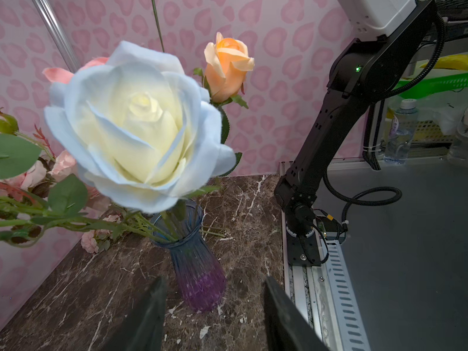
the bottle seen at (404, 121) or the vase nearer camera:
The vase
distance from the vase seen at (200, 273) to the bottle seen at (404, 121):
68.9 centimeters
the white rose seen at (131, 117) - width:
6.2 centimeters
